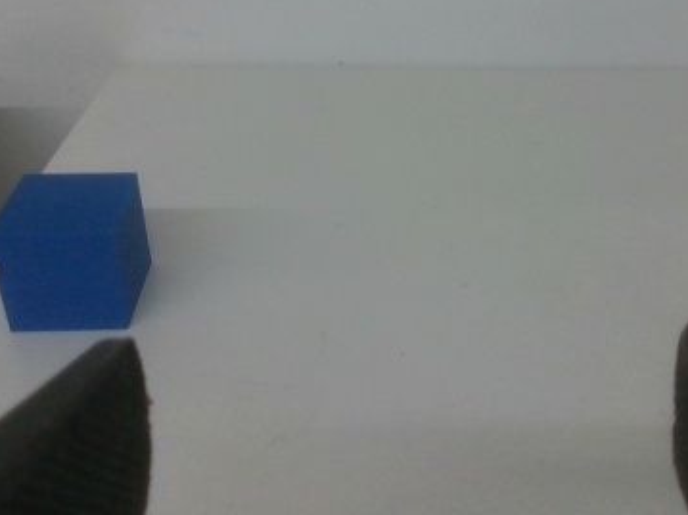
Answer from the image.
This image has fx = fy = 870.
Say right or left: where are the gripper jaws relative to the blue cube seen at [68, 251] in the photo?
right
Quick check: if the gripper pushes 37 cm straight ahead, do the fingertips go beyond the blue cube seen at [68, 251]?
yes
